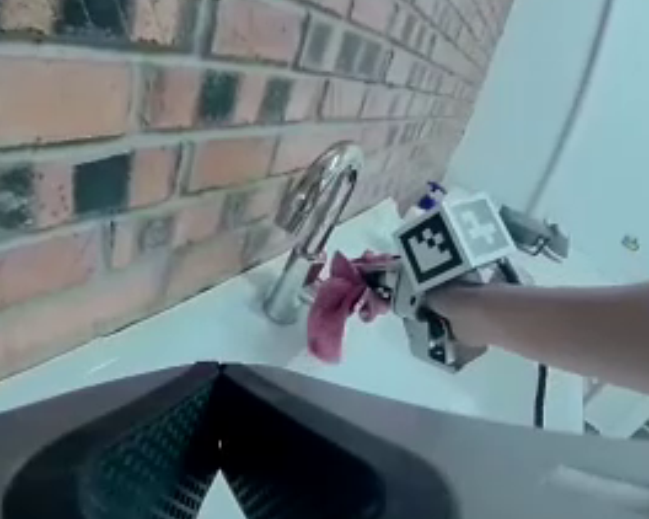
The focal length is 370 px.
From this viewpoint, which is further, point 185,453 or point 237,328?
point 237,328

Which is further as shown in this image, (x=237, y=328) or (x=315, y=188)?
(x=237, y=328)

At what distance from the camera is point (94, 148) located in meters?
0.19

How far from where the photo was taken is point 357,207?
2.437ft

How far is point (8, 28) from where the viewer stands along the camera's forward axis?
10.7cm

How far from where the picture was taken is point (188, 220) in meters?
0.31

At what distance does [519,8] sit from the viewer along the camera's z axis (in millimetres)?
1254

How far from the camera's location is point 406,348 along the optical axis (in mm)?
568

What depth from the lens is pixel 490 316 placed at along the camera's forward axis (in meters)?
0.34

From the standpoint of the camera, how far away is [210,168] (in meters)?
0.30

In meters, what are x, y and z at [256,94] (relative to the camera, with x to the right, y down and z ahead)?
(-0.054, -0.142, 0.296)

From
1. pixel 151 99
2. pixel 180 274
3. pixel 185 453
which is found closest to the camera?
pixel 185 453

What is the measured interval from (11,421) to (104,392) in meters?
0.03

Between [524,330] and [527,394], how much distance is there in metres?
0.40

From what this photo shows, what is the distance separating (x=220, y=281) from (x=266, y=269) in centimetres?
8.8

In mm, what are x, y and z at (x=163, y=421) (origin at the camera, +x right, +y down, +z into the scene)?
(-36, 40, 80)

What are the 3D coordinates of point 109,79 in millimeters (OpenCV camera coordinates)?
(-120, -103, 171)

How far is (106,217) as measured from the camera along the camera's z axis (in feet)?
0.76

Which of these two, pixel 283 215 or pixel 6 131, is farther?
pixel 283 215

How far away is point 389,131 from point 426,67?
153mm

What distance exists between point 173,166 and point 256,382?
21.1 centimetres

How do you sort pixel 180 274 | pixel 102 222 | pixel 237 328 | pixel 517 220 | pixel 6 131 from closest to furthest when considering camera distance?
pixel 6 131 → pixel 102 222 → pixel 180 274 → pixel 237 328 → pixel 517 220

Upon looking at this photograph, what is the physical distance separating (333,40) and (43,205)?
1.049 feet
